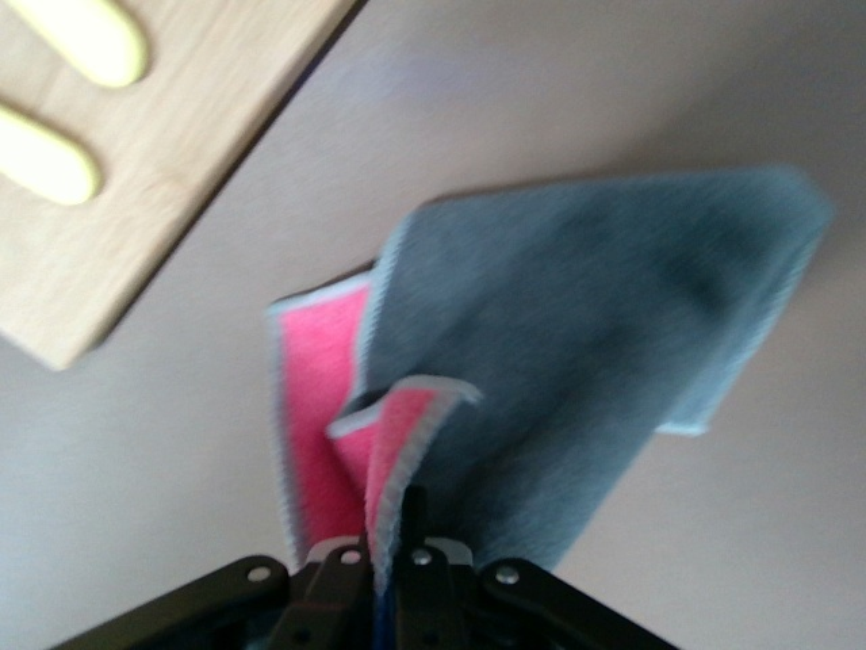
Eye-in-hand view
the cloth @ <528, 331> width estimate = 12.6 cm
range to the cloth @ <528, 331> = 19.6 cm
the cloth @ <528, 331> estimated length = 19.4 cm
